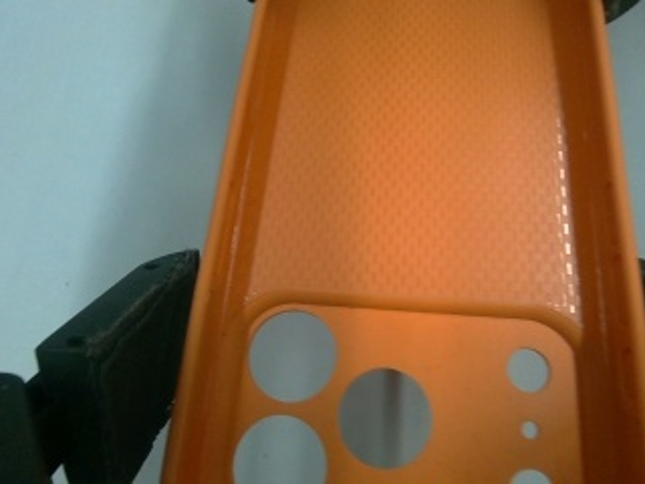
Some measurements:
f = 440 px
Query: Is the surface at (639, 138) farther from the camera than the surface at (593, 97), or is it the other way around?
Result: surface at (639, 138)
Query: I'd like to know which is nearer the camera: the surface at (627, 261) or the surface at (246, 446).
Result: surface at (627, 261)
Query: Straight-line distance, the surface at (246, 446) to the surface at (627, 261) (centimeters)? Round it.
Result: 13
